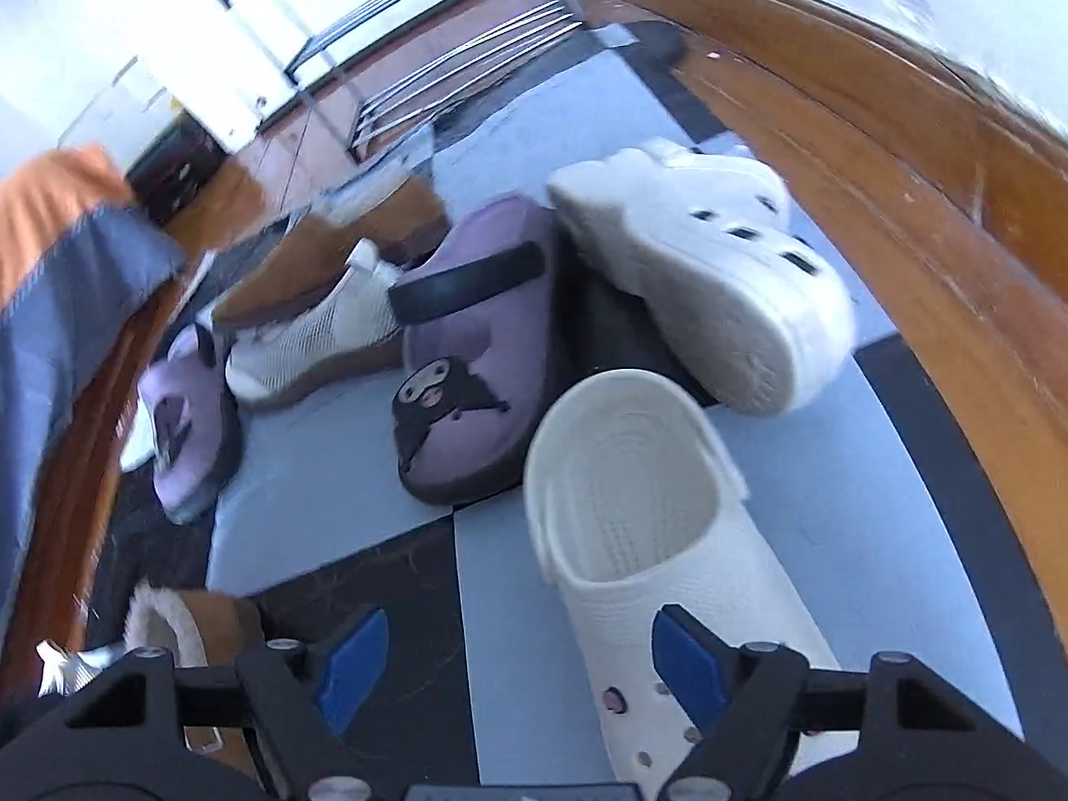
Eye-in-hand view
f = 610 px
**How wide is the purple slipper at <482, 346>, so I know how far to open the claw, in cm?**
roughly 10.4 centimetres

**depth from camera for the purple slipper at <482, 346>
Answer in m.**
Maybe 0.377 metres.

